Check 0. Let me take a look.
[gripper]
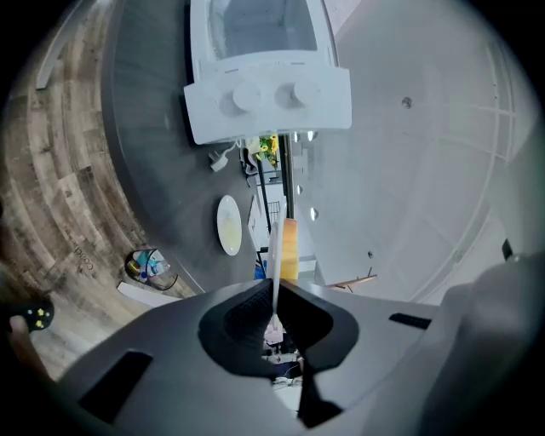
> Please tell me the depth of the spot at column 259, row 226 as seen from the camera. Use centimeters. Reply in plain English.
Close to 75 cm.
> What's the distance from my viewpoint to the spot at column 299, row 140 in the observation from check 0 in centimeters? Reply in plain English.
Its depth is about 593 cm.
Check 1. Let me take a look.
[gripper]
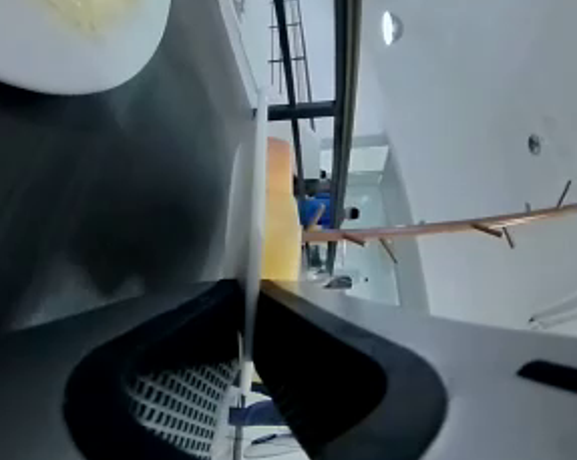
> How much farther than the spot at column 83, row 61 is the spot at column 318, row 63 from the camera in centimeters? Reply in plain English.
About 493 cm.
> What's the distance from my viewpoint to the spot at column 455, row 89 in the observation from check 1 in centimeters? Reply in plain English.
The depth is 417 cm.
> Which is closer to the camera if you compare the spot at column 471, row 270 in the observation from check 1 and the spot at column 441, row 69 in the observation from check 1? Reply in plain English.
The spot at column 471, row 270 in the observation from check 1 is the nearer one.
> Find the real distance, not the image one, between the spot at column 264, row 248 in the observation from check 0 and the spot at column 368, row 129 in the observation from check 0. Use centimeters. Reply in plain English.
approx 374 cm
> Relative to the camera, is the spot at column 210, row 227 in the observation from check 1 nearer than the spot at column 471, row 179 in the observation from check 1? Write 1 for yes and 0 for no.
1
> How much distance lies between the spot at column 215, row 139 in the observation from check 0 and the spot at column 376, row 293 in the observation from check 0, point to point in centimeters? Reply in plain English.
Roughly 478 cm.
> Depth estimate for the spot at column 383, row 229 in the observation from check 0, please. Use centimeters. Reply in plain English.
Roughly 270 cm from the viewpoint.
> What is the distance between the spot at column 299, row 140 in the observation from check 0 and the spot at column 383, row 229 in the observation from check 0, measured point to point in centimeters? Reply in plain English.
About 551 cm.
